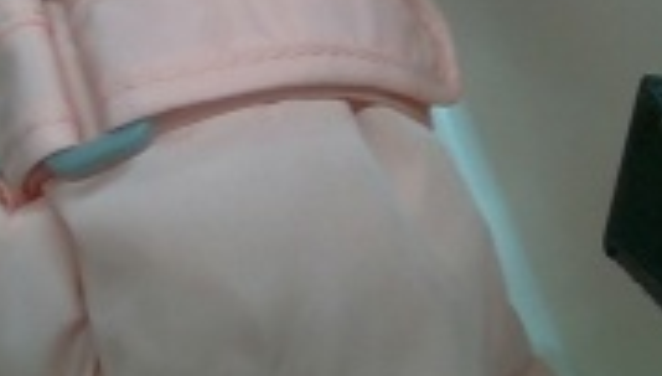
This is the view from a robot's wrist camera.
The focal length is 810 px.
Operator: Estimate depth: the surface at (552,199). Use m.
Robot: roughly 0.181 m
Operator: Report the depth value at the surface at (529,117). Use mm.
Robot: roughly 178 mm
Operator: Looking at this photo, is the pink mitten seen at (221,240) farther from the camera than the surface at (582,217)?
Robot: no
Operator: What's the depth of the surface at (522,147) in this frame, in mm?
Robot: roughly 184 mm
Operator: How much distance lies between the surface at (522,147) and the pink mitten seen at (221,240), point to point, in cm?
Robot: roughly 11.6 cm
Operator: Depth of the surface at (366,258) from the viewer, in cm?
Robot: roughly 8.8 cm
